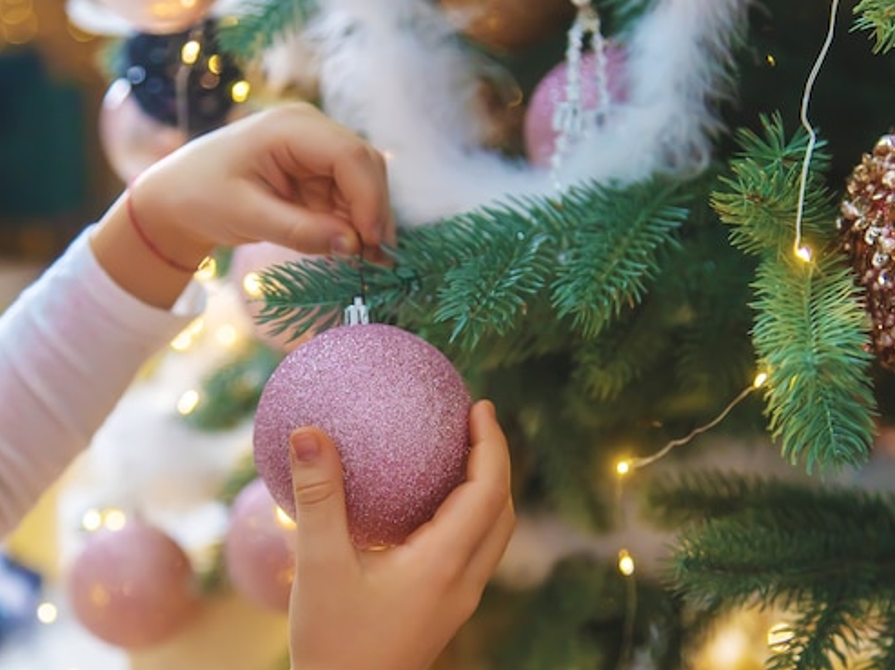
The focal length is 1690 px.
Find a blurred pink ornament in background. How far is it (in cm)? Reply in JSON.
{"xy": [260, 549], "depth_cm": 81.4}
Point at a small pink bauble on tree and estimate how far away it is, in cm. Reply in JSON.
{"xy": [371, 425], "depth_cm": 55.1}
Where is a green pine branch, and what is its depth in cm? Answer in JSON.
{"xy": [501, 269], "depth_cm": 61.7}
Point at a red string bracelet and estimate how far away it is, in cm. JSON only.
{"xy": [151, 244], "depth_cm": 74.3}
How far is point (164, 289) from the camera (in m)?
0.766
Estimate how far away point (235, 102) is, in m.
0.857
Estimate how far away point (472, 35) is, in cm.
76.9
